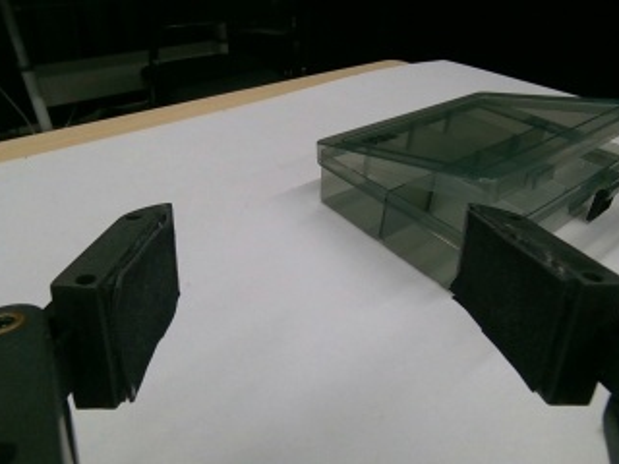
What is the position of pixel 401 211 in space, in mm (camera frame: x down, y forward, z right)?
(-12, 248, 53)

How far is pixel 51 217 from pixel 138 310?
25.6cm

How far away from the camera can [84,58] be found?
1.518 metres

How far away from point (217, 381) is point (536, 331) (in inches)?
5.87

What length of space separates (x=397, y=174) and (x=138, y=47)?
5.440ft

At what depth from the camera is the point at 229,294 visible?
237 mm

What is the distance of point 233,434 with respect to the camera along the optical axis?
0.568ft

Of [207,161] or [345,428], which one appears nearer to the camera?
[345,428]

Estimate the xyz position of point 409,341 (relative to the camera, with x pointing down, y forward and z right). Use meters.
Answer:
(0.056, 0.217, 0.051)

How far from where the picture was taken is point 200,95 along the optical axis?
1.086 m

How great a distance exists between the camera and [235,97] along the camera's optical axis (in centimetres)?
54.6

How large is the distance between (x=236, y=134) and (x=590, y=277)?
370 millimetres

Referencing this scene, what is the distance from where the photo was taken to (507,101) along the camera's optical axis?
375mm

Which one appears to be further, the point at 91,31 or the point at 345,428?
the point at 91,31

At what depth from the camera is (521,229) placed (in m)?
0.094

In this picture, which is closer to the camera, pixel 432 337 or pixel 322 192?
pixel 432 337

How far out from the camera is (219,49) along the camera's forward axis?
62.35 inches

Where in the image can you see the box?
(480, 155)
